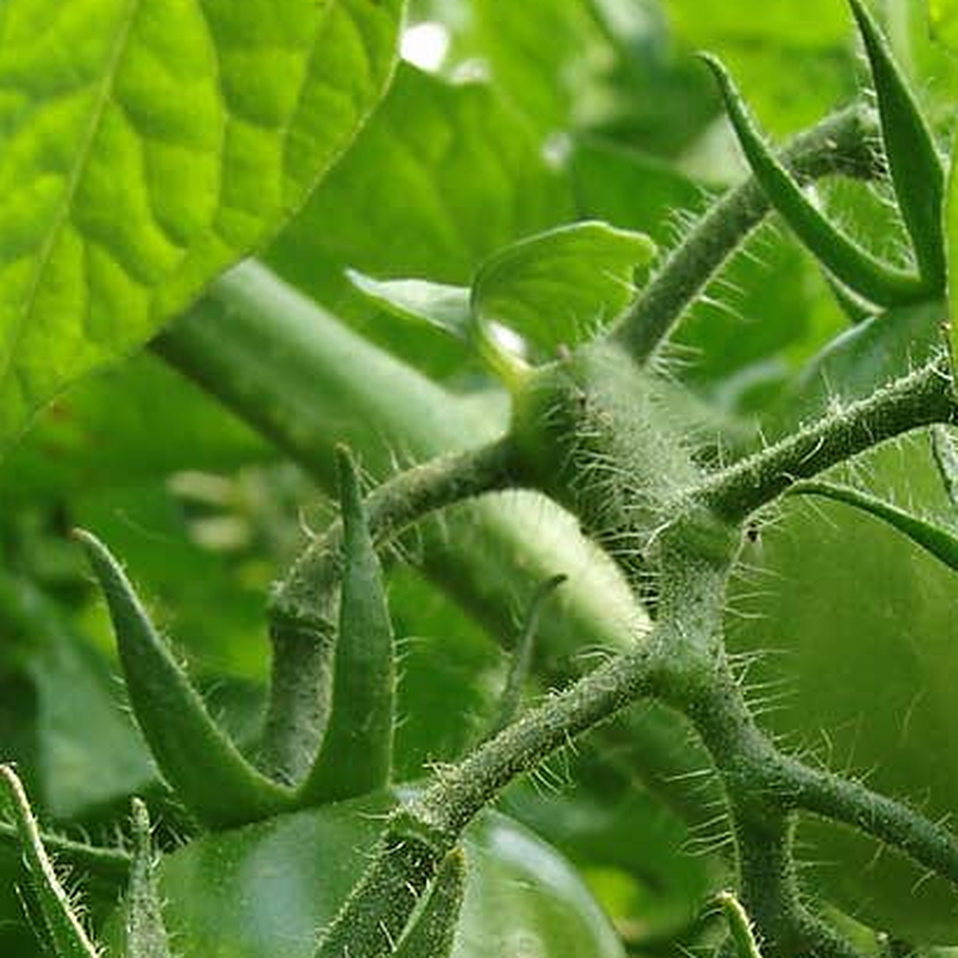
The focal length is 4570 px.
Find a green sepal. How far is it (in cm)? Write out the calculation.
Location: (355, 667)
Opposite edges: (348, 800), (353, 455)
Size in the image = √((353 - 348)² + (800 - 455)²) = 345 px
Real size ≈ 3.0 cm
Distance from the camera = focal length · real size / size in the image = 4570 · 3.0 / 345 = 39.7 cm
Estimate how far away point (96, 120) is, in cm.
32.1
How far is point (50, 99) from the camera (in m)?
0.321
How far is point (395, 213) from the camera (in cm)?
51.8
